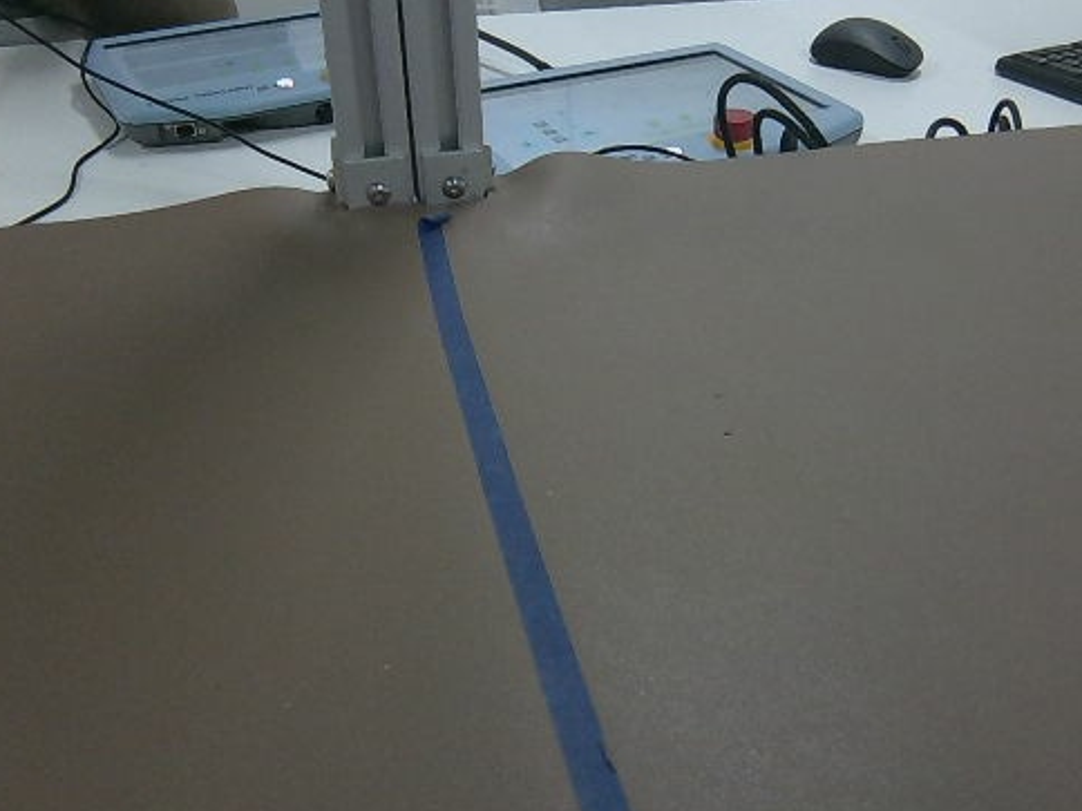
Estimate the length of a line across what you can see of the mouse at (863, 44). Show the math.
True size ≈ 9.8 cm
Endpoints: (816, 36), (922, 56)
Size in the image = √((922 − 816)² + (56 − 36)²) = 108 px
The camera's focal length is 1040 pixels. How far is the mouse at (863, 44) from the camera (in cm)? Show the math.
Depth = focal length × true size ÷ size in the image = 1040 × 9.8 ÷ 108 = 94.4 cm
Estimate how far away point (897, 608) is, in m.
0.26
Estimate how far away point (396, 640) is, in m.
0.25
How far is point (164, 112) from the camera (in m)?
0.77
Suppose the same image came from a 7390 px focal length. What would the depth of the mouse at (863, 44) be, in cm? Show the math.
Depth = focal length × true size ÷ size in the image = 7390 × 9.8 ÷ 108 = 670.6 cm
